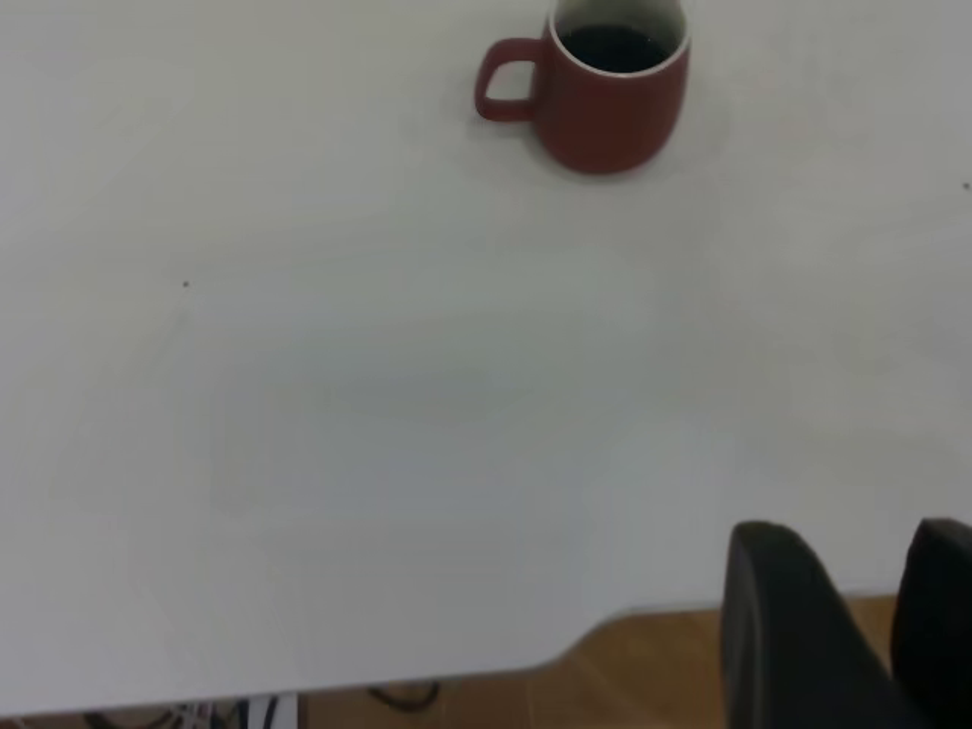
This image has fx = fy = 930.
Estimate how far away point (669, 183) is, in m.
0.56
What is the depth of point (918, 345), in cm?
51.9
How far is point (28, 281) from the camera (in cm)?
53.0
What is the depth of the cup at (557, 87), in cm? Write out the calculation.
Physical span ≈ 12.4 cm
Edges: (476, 87), (685, 87)
Apparent span = 685 - 476 = 209 px
Depth = focal length · physical span / apparent span = 930 · 12.4 / 209 = 55.2 cm
